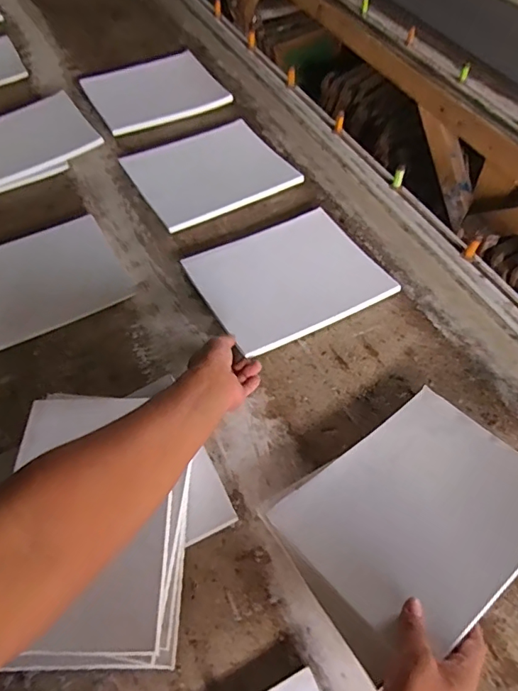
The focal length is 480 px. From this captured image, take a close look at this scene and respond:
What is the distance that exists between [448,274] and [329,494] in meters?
0.42

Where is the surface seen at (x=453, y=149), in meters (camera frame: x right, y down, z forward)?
(0.481, -0.484, 1.180)

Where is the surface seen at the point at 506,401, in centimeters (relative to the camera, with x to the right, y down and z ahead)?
(33.4, 7.6, 64.5)

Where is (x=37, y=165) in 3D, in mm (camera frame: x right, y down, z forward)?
(-416, -337, 897)

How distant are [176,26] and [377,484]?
1.24 meters

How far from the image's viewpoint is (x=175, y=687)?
488 mm

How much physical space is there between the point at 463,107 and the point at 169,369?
92.1 centimetres

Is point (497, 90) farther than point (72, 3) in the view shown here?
No

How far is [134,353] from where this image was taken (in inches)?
27.59

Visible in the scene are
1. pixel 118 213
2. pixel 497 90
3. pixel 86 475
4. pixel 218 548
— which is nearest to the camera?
pixel 86 475

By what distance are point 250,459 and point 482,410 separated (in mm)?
318

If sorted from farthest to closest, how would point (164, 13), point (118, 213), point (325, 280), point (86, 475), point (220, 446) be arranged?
point (164, 13)
point (118, 213)
point (325, 280)
point (220, 446)
point (86, 475)

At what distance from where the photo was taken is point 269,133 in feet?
3.22

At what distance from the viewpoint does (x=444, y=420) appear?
1.926 ft

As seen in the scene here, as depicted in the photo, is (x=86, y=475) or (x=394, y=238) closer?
(x=86, y=475)

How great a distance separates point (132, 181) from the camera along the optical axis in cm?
89.9

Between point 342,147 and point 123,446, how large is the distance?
73.6cm

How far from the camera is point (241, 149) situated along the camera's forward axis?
90.7cm

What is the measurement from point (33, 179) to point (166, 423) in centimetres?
66.8

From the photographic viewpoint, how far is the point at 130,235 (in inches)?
32.50

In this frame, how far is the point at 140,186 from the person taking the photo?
35.33 inches

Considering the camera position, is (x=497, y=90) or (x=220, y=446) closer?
(x=220, y=446)

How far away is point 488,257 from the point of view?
4.204ft
